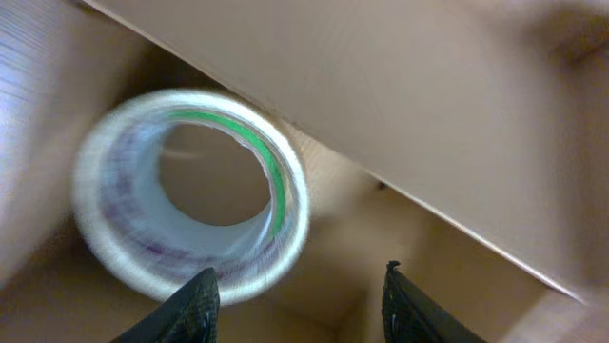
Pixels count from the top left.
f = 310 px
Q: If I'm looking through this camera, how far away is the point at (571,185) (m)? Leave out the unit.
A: 0.121
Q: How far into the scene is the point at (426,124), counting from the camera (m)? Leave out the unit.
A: 0.099
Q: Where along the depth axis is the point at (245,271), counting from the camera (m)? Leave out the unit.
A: 0.151
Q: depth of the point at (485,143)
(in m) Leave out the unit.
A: 0.108
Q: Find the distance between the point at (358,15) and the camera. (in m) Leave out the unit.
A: 0.105
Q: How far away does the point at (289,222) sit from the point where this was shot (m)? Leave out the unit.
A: 0.140
